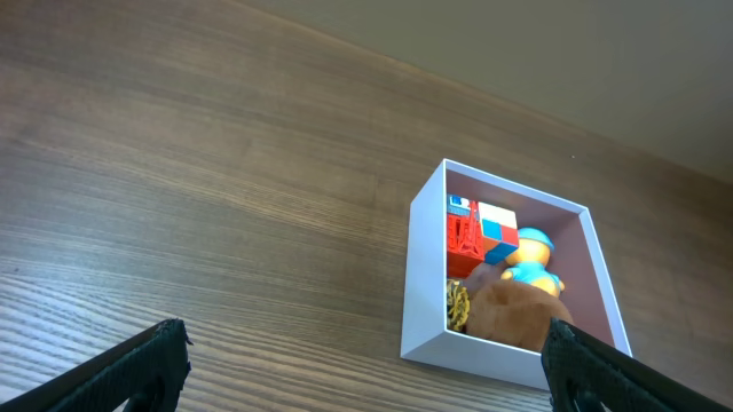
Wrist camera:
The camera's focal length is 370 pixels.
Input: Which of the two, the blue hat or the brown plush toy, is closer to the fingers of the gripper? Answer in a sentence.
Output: Out of the blue hat and the brown plush toy, the TCP is closer to the brown plush toy.
